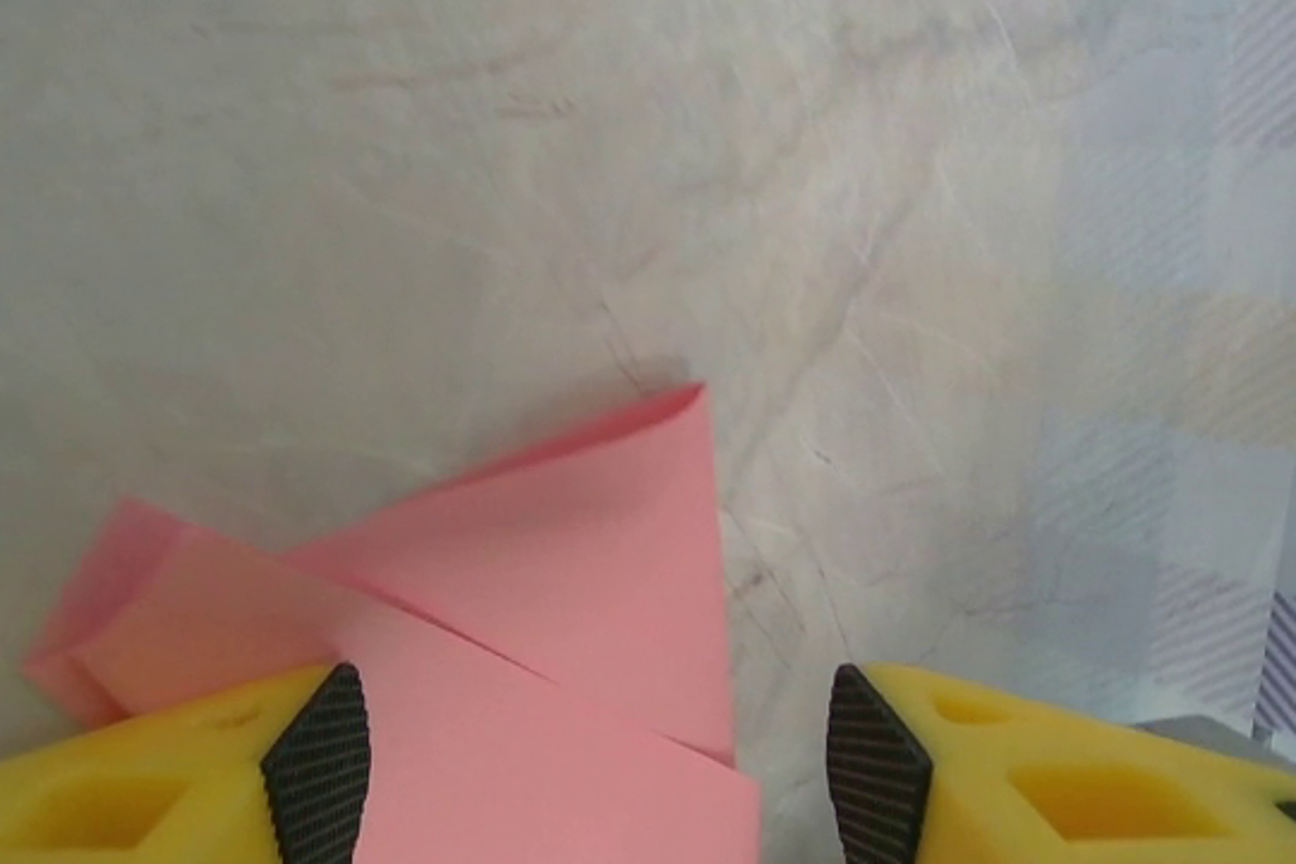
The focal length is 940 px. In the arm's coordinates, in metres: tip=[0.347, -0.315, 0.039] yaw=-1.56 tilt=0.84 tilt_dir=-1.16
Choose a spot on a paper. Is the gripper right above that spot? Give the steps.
Paper: pixel (533, 802)
Where the gripper would land: (465, 648)
Gap right in the picture ~ 0.011 m
Gap up in the picture ~ -0.025 m
Picture right, in the arm's axes = (cos(yaw), sin(yaw)) = (cos(-1.56), sin(-1.56)) = (0.011, -1.000)
Picture up, in the arm's axes = (-sin(yaw), cos(yaw)) = (1.000, 0.011)
Move = gap right * picture right + gap up * picture up = 0.011 * (0.011, -1.000) + (-0.025) * (1.000, 0.011) = (-0.025, -0.011) m
New position = tip + move = (0.347, -0.315) + (-0.025, -0.011) = (0.322, -0.326) m
Distance to move = sqrt((-0.025)**2 + (-0.011)**2) = 0.027 m
Lined up (within 0.02 m)? 0.027 >= 0.02, so no
